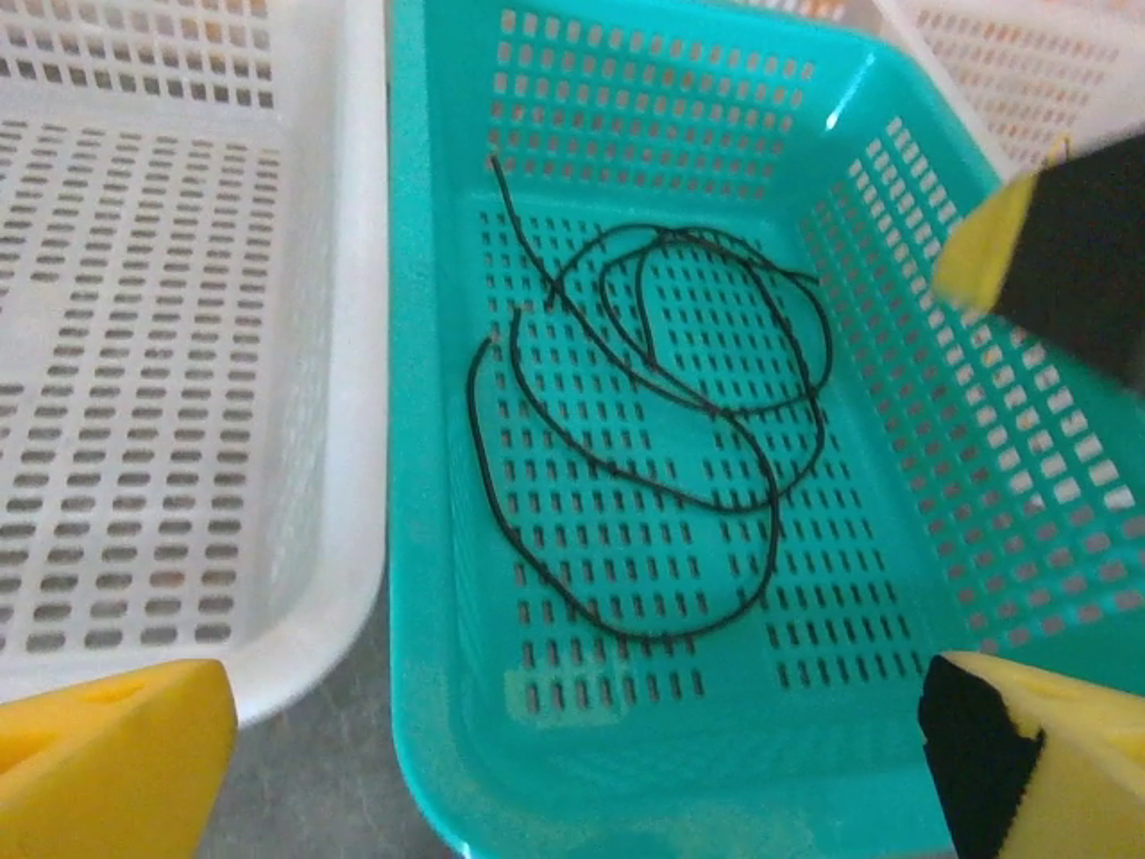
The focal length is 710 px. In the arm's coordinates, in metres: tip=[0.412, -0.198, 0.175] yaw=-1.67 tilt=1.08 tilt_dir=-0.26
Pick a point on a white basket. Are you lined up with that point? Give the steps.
White basket: at (197, 305)
Spot straight below the gripper: (497, 765)
Gap right in the image ≈ -0.121 m
Gap up in the image ≈ 0.188 m
Image right, in the arm's axes = (cos(yaw), sin(yaw)) = (cos(-1.67), sin(-1.67)) = (-0.099, -0.995)
Image up, in the arm's axes = (-sin(yaw), cos(yaw)) = (0.995, -0.099)
Move = gap right × image right + gap up × image up = -0.121 × (-0.099, -0.995) + 0.188 × (0.995, -0.099) = (0.199, 0.102) m
New position = tip + move = (0.412, -0.198) + (0.199, 0.102) = (0.611, -0.096) m
Distance to move = √(0.199² + 0.102²) = 0.224 m
Lined up (within 0.02 m)? 0.224 ≥ 0.02, so no
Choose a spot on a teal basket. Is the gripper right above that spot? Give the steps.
Teal basket: at (963, 514)
Spot straight below the gripper: (497, 765)
Gap right in the image ≈ 0.204 m
Gap up in the image ≈ 0.115 m
Image right, in the arm's axes = (cos(yaw), sin(yaw)) = (cos(-1.67), sin(-1.67)) = (-0.099, -0.995)
Image up, in the arm's axes = (-sin(yaw), cos(yaw)) = (0.995, -0.099)
Move = gap right × image right + gap up × image up = 0.204 × (-0.099, -0.995) + 0.115 × (0.995, -0.099) = (0.094, -0.214) m
New position = tip + move = (0.412, -0.198) + (0.094, -0.214) = (0.506, -0.412) m
Distance to move = √(0.094² + (-0.214)²) = 0.234 m
Lined up (within 0.02 m)? 0.234 ≥ 0.02, so no
